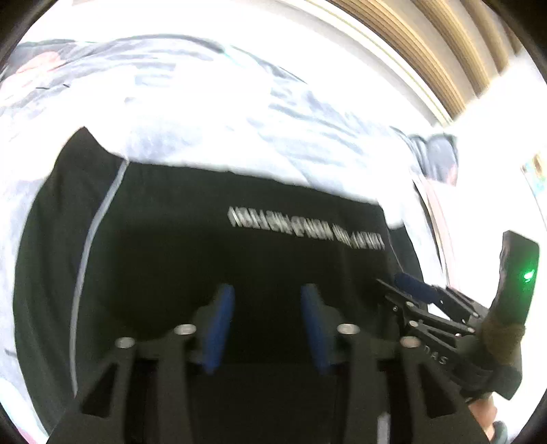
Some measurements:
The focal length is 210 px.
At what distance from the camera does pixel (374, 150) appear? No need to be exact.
It's 21 inches away.
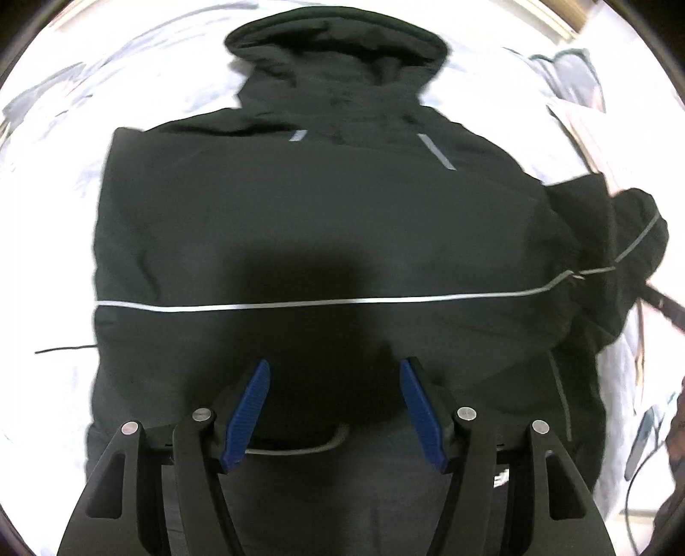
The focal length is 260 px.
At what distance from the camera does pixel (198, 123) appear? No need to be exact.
It's 7 inches away.
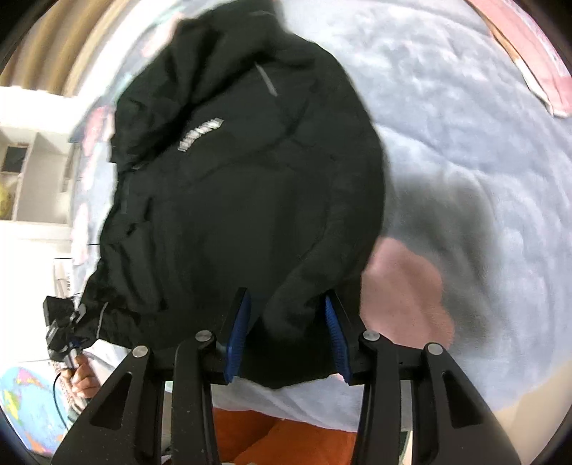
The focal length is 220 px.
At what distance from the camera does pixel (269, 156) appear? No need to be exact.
It's 7 inches away.
